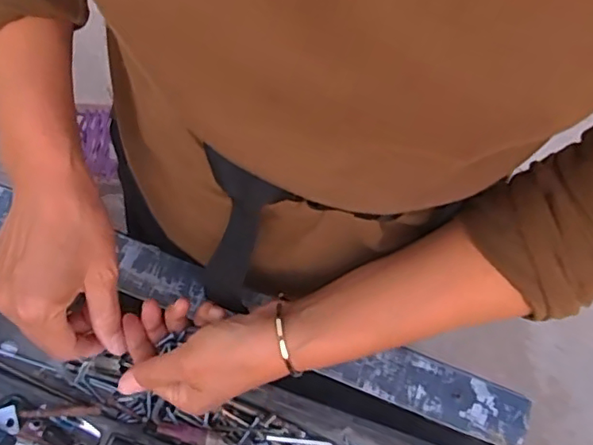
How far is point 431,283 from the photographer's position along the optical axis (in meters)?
0.35

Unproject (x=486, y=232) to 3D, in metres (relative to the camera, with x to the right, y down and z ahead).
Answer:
(0.108, 0.008, 0.354)

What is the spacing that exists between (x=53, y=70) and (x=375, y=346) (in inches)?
10.43

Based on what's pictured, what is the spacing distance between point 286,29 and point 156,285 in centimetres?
32.2

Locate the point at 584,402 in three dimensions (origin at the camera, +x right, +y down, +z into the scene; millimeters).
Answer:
(660, 427, 1403)

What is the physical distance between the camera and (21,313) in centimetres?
32.5

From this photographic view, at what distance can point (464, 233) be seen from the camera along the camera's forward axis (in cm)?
36.2

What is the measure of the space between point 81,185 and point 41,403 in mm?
201

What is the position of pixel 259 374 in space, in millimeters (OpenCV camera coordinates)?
(-25, 100, 365)

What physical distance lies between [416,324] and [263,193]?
12.4 centimetres

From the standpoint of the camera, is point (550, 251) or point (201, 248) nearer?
point (550, 251)

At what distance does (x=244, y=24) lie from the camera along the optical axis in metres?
0.23

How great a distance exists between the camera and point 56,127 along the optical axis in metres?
0.35

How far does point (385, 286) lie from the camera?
0.36m

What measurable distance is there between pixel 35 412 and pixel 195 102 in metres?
0.28

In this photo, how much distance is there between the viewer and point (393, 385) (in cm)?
49.2

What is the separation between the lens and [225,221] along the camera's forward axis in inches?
14.82

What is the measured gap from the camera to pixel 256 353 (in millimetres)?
359

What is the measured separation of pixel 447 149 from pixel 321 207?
0.348 feet
